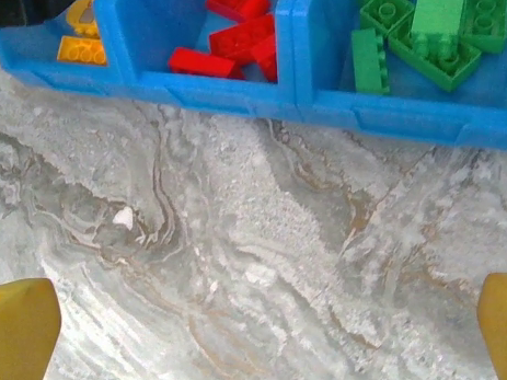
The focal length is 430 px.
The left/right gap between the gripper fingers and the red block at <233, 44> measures 2.9 centimeters to the left.
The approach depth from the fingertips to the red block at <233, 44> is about 31.9 centimeters.
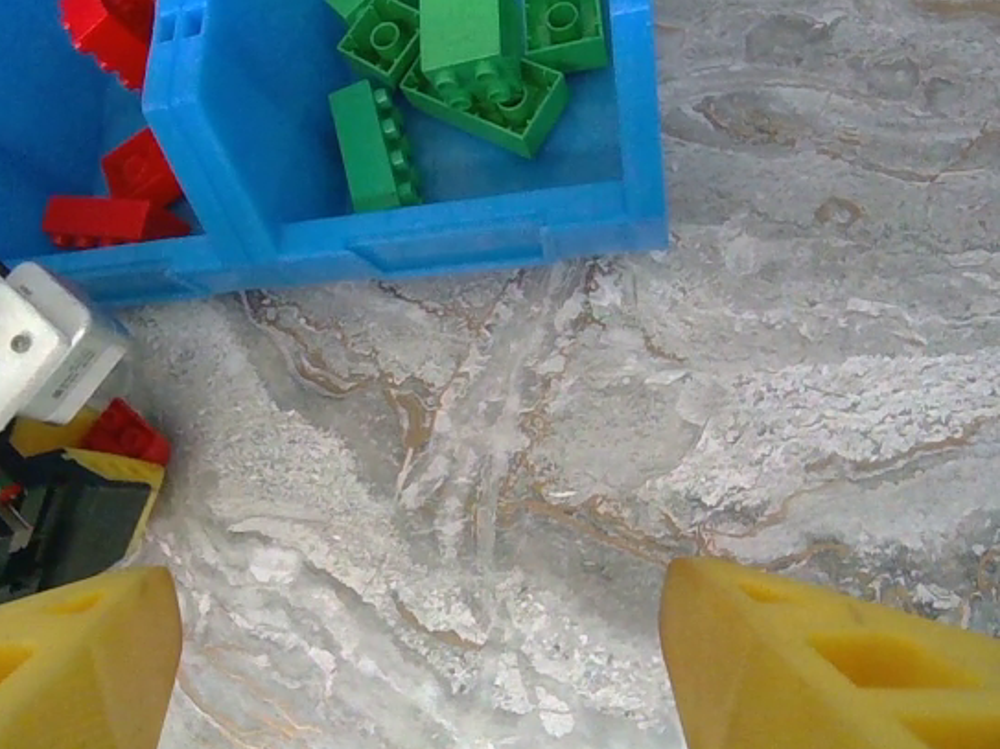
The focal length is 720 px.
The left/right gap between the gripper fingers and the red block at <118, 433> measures 13.2 centimeters to the left.
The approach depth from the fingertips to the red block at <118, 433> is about 20.0 centimeters.
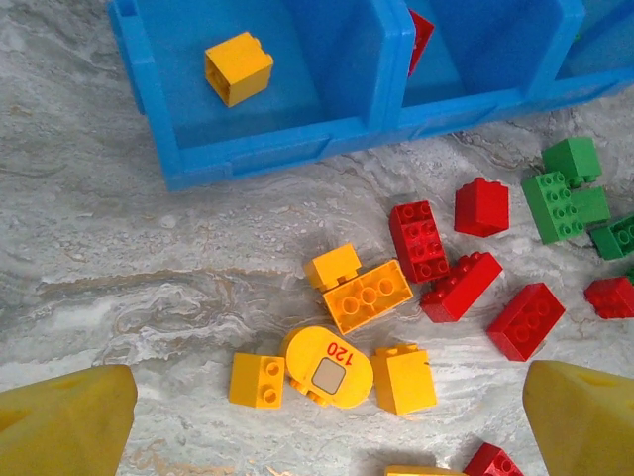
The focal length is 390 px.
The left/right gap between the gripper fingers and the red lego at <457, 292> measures 9.9 centimeters to the right.
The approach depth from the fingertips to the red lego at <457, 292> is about 18.0 centimeters.
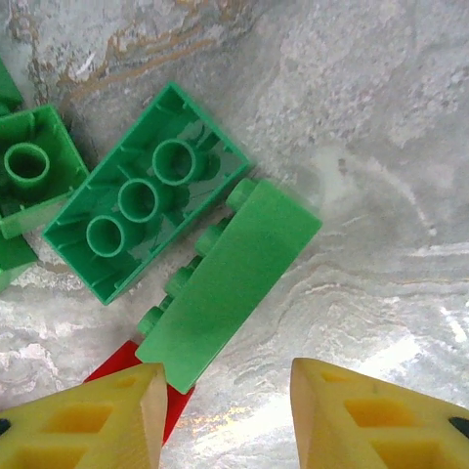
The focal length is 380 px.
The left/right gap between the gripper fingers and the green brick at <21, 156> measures 6.8 centimeters to the left.
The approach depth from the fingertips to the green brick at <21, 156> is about 5.5 centimeters.
